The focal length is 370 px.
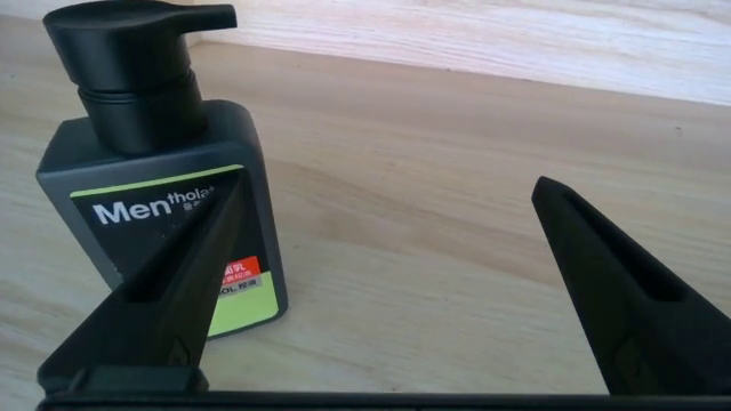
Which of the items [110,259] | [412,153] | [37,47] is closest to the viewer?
[110,259]

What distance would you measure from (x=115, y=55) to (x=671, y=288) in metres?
0.14

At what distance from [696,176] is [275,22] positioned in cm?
41.6

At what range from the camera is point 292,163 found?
0.27 metres

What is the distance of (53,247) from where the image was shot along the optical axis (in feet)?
0.69

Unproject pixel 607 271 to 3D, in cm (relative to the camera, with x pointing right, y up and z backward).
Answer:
(5.2, -1.4, -8.1)

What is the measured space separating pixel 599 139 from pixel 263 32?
366mm

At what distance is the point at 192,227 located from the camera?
0.10 meters

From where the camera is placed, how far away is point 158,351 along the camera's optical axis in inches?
2.67

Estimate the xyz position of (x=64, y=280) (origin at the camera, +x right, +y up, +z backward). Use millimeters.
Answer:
(-159, -39, -195)

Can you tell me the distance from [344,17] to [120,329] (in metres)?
0.39

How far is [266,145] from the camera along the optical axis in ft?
0.95

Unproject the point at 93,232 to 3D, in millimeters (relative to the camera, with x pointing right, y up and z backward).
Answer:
(-89, -8, -120)

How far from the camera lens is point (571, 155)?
0.29 meters

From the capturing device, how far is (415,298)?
0.19 metres

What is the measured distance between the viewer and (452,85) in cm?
37.7

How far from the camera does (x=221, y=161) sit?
119 millimetres

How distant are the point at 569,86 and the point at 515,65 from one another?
59 mm

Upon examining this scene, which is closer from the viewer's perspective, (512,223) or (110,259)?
(110,259)

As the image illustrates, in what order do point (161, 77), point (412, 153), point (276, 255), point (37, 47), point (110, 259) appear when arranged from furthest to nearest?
point (37, 47)
point (412, 153)
point (276, 255)
point (110, 259)
point (161, 77)

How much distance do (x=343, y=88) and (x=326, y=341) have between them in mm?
259

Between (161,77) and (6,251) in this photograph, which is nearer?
(161,77)

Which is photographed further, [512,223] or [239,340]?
[512,223]
